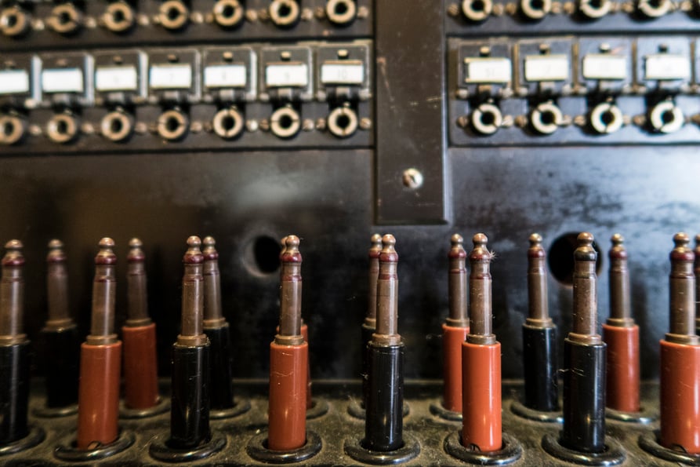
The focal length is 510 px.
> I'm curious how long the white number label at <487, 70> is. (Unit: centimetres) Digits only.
2.0
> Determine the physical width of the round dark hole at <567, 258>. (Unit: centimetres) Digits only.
2.4
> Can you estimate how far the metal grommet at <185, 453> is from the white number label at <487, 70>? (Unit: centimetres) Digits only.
18.3
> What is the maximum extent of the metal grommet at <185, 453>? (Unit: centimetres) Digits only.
2.5
